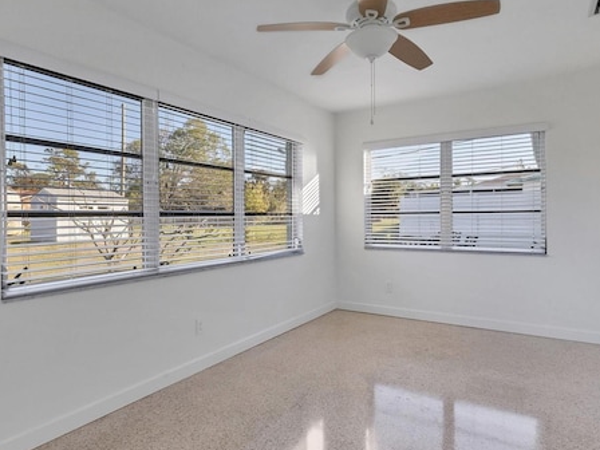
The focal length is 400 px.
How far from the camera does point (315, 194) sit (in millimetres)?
4908

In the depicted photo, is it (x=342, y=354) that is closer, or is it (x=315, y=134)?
(x=342, y=354)

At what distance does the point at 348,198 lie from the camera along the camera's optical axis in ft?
17.3

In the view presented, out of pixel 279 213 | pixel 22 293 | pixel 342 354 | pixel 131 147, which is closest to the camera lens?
pixel 22 293

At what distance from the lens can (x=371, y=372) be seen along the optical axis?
3197mm

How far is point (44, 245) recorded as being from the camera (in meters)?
2.35

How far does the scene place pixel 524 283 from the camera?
4.19 meters

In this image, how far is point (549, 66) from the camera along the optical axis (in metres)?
3.72

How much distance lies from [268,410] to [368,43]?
2.32 metres

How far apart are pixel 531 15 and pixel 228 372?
3.39 metres

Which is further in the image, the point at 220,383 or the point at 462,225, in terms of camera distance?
the point at 462,225

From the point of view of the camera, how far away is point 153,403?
2711 mm

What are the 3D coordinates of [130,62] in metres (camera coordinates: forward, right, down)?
(2.77, -1.16, -1.11)

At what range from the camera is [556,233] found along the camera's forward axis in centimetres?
403

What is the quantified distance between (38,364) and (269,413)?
1.37 meters

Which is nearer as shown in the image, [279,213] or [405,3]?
[405,3]

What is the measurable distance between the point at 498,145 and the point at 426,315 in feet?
6.69

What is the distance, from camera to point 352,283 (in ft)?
17.2

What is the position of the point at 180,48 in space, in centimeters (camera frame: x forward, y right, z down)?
(313, -92, -135)

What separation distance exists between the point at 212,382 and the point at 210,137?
199 centimetres

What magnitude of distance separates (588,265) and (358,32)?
3.27m

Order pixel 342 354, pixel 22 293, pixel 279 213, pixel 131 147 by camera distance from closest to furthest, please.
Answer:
pixel 22 293 < pixel 131 147 < pixel 342 354 < pixel 279 213

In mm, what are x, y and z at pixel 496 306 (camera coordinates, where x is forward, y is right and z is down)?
(4324, 2096, 867)
